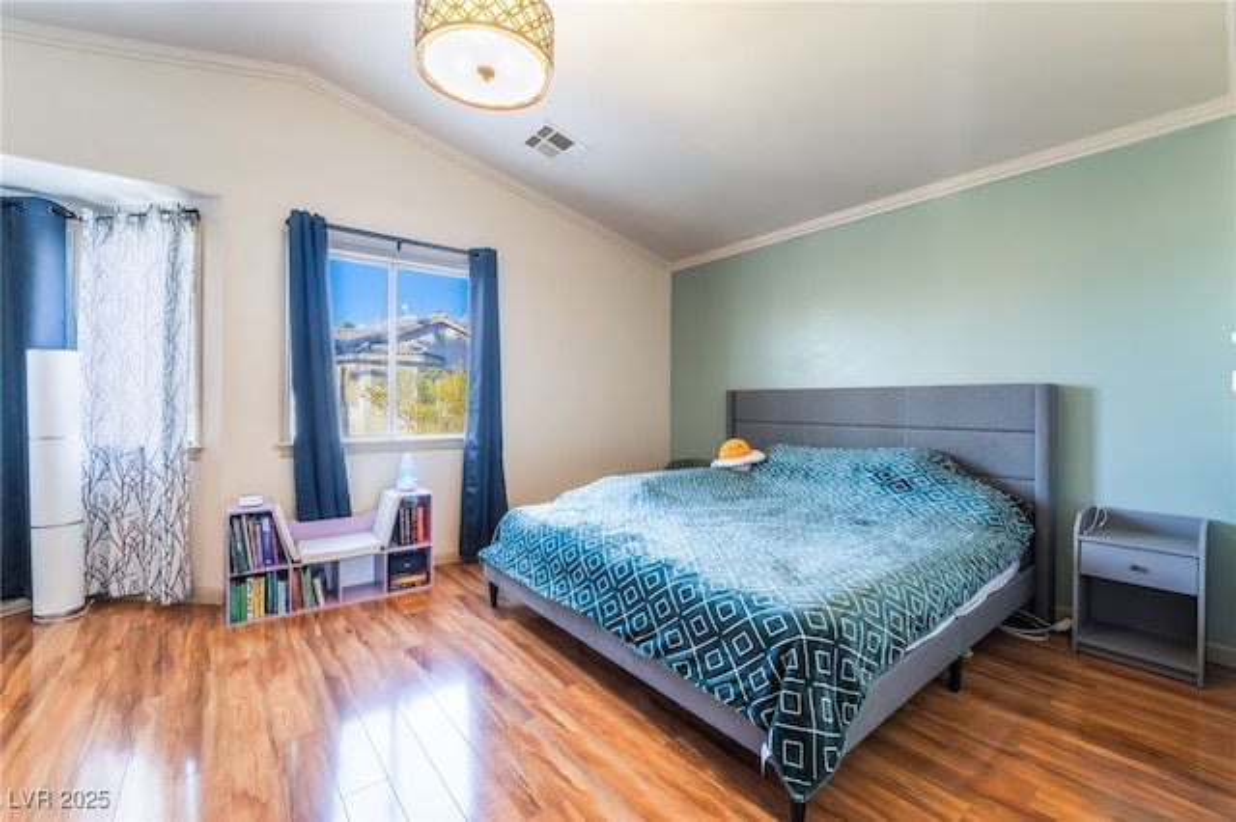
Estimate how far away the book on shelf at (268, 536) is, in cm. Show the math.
Edge pixels: (267, 514), (269, 564)
Actual span ≈ 27.4 cm
Apparent span = √((269 - 267)² + (564 - 514)²) = 50 px
Focal length ≈ 520 px
Distance = focal length · actual span / apparent span = 520 · 27.4 / 50 = 285.0 cm
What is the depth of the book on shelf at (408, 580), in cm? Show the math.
Edge pixels: (388, 584), (428, 578)
Actual span ≈ 25.4 cm
Apparent span = √((428 - 388)² + (584 - 578)²) = 40 px
Distance = focal length · actual span / apparent span = 520 · 25.4 / 40 = 330.2 cm
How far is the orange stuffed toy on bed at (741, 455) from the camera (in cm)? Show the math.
Edge pixels: (718, 451), (766, 457)
Actual span ≈ 34.6 cm
Apparent span = √((766 - 718)² + (457 - 451)²) = 48 px
Distance = focal length · actual span / apparent span = 520 · 34.6 / 48 = 374.8 cm
